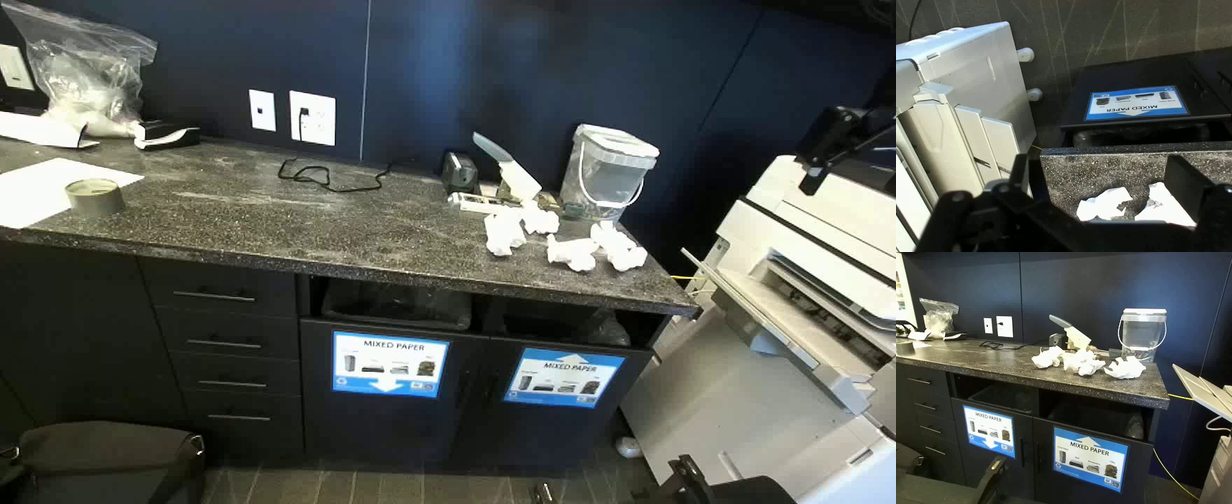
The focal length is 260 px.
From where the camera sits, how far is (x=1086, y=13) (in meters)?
1.254

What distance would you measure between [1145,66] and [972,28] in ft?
2.775

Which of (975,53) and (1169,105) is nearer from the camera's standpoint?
(1169,105)

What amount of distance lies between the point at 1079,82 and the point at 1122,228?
1053 mm

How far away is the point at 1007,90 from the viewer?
124.1 centimetres

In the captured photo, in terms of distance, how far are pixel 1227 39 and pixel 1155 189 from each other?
0.965 m

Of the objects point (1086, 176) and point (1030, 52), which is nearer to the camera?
point (1086, 176)

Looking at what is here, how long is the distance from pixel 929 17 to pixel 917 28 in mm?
126

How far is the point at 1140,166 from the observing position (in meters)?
0.596

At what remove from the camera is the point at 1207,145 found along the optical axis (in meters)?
0.562

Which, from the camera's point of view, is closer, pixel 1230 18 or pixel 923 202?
pixel 923 202

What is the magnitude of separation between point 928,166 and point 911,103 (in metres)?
0.224

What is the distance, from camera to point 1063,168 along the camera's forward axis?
25.20 inches

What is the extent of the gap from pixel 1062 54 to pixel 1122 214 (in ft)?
3.117

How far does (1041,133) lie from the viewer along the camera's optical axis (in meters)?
1.673

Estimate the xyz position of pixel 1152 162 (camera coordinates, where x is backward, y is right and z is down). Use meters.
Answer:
(-0.584, 0.197, 0.081)

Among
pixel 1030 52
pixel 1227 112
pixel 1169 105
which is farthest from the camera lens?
pixel 1030 52

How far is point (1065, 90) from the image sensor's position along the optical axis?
4.862ft

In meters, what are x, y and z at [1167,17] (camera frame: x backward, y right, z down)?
(-1.196, 0.468, -0.489)

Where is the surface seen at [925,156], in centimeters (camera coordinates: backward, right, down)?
(-78.5, -43.7, 9.8)

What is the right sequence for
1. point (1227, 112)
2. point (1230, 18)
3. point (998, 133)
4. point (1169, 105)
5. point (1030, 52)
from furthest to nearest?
point (1030, 52), point (1230, 18), point (1169, 105), point (1227, 112), point (998, 133)

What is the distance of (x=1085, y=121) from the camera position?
0.788 metres

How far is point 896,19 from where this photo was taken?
148.3cm
